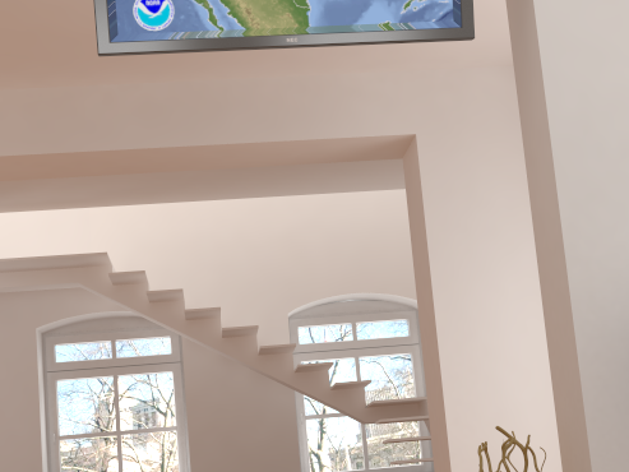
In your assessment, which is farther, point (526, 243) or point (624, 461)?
point (526, 243)

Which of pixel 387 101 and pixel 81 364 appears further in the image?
pixel 81 364

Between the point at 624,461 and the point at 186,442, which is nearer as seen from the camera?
the point at 624,461

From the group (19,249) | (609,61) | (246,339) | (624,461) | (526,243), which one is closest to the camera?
(624,461)

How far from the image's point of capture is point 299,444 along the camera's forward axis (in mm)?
10583

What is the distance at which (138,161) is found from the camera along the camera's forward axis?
6.90 meters

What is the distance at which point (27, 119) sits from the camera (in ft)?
21.8

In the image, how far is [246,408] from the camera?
10283 millimetres

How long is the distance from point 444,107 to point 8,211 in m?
4.06

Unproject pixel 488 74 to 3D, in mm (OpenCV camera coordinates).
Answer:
(1061, -982, 6965)

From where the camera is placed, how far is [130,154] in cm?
677

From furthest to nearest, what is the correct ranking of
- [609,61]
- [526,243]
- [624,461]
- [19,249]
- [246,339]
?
[19,249], [246,339], [526,243], [609,61], [624,461]

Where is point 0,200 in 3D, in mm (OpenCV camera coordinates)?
(-2452, -269, 8932)

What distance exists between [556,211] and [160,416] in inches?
342

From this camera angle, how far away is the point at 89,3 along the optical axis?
5669 millimetres

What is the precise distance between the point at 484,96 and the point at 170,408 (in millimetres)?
6562

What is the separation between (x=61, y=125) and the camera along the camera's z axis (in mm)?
6663

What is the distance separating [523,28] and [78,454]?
8.86 metres

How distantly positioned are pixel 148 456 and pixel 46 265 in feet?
11.0

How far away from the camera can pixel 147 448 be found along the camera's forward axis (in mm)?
12176

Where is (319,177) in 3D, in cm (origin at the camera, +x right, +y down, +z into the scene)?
(4, -46, 906)

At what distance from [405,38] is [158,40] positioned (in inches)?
35.5

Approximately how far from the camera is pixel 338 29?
4225 mm
